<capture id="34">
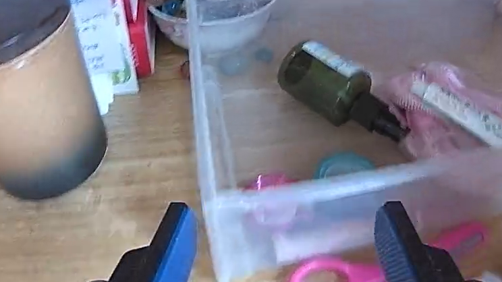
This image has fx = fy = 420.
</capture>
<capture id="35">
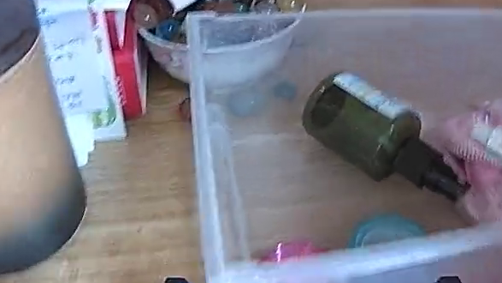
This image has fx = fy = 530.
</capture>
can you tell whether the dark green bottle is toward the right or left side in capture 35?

right

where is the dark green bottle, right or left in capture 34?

right

